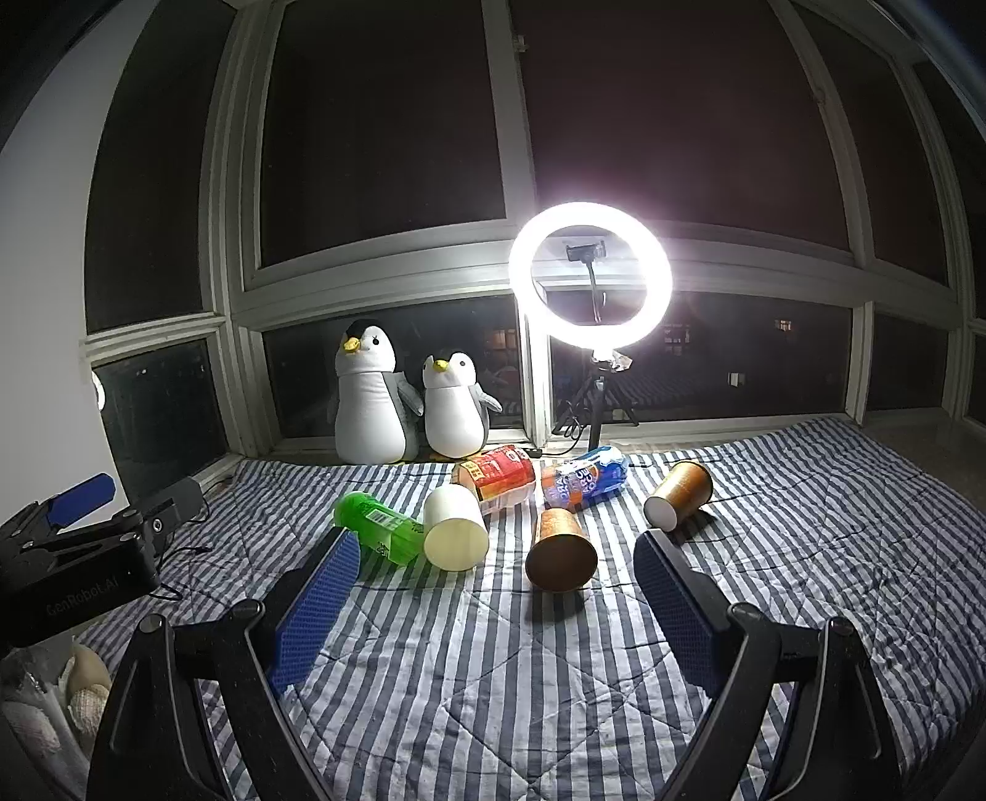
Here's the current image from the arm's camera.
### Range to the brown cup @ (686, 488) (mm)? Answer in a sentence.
Along the camera's viewing axis, the brown cup @ (686, 488) is 441 mm out.

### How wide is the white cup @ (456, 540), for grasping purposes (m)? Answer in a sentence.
The breadth of the white cup @ (456, 540) is about 0.070 m.

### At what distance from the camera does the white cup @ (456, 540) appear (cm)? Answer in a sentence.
The z-distance from the camera to the white cup @ (456, 540) is 41.4 cm.

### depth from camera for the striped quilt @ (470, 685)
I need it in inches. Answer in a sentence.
The range from the camera to the striped quilt @ (470, 685) is 10.6 in.

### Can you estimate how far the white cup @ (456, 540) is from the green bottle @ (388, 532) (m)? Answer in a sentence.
The vector from the green bottle @ (388, 532) to the white cup @ (456, 540) has a length of 0.082 m.

